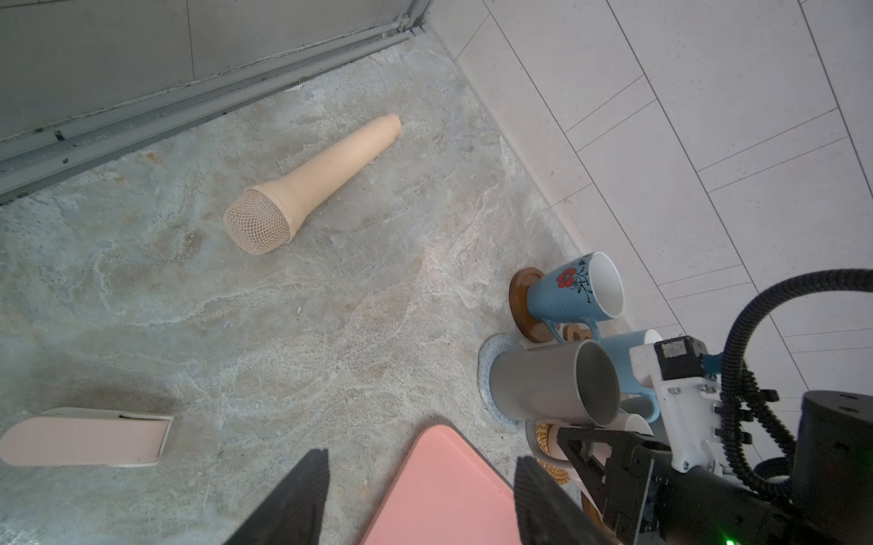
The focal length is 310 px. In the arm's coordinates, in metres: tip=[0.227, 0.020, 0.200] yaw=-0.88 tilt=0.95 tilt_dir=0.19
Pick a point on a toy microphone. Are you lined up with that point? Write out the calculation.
Toy microphone: at (307, 184)
Where the gripper would land if lowered straight down: (281, 427)
Error right in the image ≈ -0.012 m (as if seen from straight overhead; perspective puts the point's pixel right of the landing spot)
Error up in the image ≈ 0.190 m
Image right, in the arm's axes = (cos(yaw), sin(yaw)) = (cos(-0.88), sin(-0.88)) = (0.637, -0.771)
Image up, in the arm's axes = (-sin(yaw), cos(yaw)) = (0.771, 0.637)
Move = error right · image right + error up · image up = -0.012 · (0.637, -0.771) + 0.190 · (0.771, 0.637) = (0.139, 0.130) m
New position = tip + move = (0.227, 0.020) + (0.139, 0.130) = (0.366, 0.150) m
Distance to move = √(0.139² + 0.130²) = 0.190 m
Lined up (within 0.02 m)? 0.190 ≥ 0.02, so no
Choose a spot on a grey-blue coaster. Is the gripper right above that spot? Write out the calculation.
Grey-blue coaster: at (487, 359)
Where the gripper would land if lowered straight down: (281, 427)
Error right in the image ≈ 0.232 m
Error up in the image ≈ 0.063 m
Image right, in the arm's axes = (cos(yaw), sin(yaw)) = (cos(-0.88), sin(-0.88)) = (0.637, -0.771)
Image up, in the arm's axes = (-sin(yaw), cos(yaw)) = (0.771, 0.637)
Move = error right · image right + error up · image up = 0.232 · (0.637, -0.771) + 0.063 · (0.771, 0.637) = (0.196, -0.139) m
New position = tip + move = (0.227, 0.020) + (0.196, -0.139) = (0.423, -0.119) m
Distance to move = √(0.196² + (-0.139)²) = 0.240 m
Lined up (within 0.02 m)? 0.240 ≥ 0.02, so no
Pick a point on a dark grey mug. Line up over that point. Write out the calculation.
Dark grey mug: at (544, 384)
Where the gripper would land if lowered straight down: (281, 427)
Error right in the image ≈ 0.233 m
Error up in the image ≈ 0.032 m
Image right, in the arm's axes = (cos(yaw), sin(yaw)) = (cos(-0.88), sin(-0.88)) = (0.637, -0.771)
Image up, in the arm's axes = (-sin(yaw), cos(yaw)) = (0.771, 0.637)
Move = error right · image right + error up · image up = 0.233 · (0.637, -0.771) + 0.032 · (0.771, 0.637) = (0.173, -0.159) m
New position = tip + move = (0.227, 0.020) + (0.173, -0.159) = (0.400, -0.139) m
Distance to move = √(0.173² + (-0.159)²) = 0.235 m
Lined up before moving (within 0.02 m)? 0.235 ≥ 0.02, so no
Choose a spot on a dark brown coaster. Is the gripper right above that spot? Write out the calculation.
Dark brown coaster: at (522, 302)
Where the gripper would land if lowered straight down: (281, 427)
Error right in the image ≈ 0.307 m
Error up in the image ≈ 0.143 m
Image right, in the arm's axes = (cos(yaw), sin(yaw)) = (cos(-0.88), sin(-0.88)) = (0.637, -0.771)
Image up, in the arm's axes = (-sin(yaw), cos(yaw)) = (0.771, 0.637)
Move = error right · image right + error up · image up = 0.307 · (0.637, -0.771) + 0.143 · (0.771, 0.637) = (0.306, -0.146) m
New position = tip + move = (0.227, 0.020) + (0.306, -0.146) = (0.533, -0.126) m
Distance to move = √(0.306² + (-0.146)²) = 0.339 m
Lined up (within 0.02 m)? 0.339 ≥ 0.02, so no
